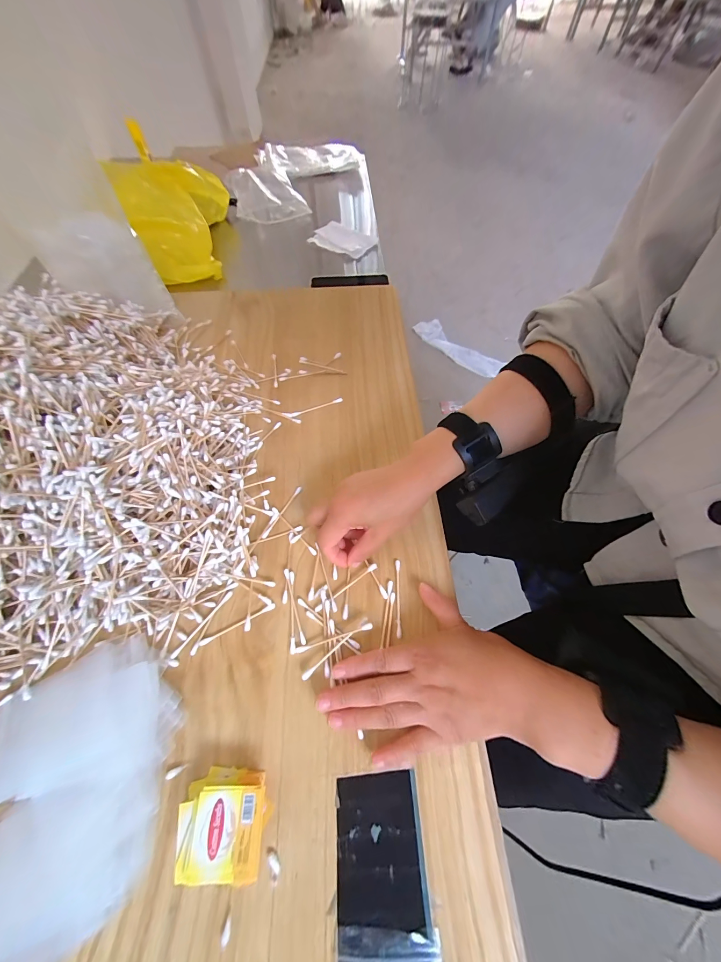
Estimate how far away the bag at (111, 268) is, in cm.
45.6
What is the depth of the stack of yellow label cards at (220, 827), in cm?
22.1
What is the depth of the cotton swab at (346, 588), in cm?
30.6
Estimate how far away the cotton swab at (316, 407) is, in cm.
42.5
